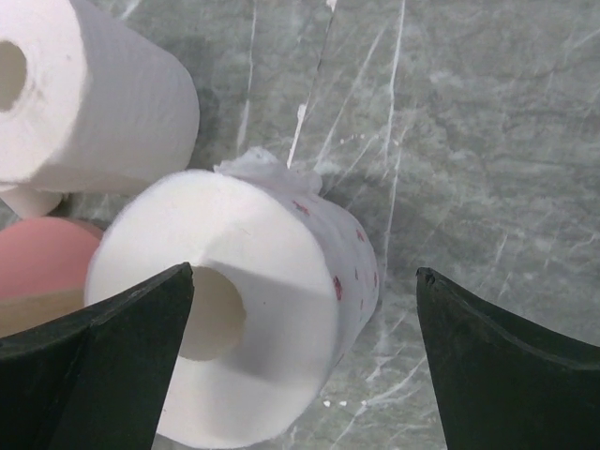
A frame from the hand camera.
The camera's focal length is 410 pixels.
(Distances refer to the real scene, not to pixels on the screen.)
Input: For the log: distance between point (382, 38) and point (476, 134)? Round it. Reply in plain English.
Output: The distance of point (382, 38) from point (476, 134) is about 3 in.
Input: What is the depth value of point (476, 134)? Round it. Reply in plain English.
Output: In this image, the depth of point (476, 134) is roughly 9 in.
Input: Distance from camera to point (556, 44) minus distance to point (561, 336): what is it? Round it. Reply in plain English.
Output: With point (561, 336) set to zero depth, point (556, 44) sits at 5 in.
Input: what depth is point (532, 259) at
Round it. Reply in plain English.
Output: The depth of point (532, 259) is 9 in.
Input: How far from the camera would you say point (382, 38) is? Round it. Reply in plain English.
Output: Point (382, 38) appears at a camera distance of 10 in.
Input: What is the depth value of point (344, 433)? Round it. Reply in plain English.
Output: In camera coordinates, point (344, 433) has a depth of 10 in.
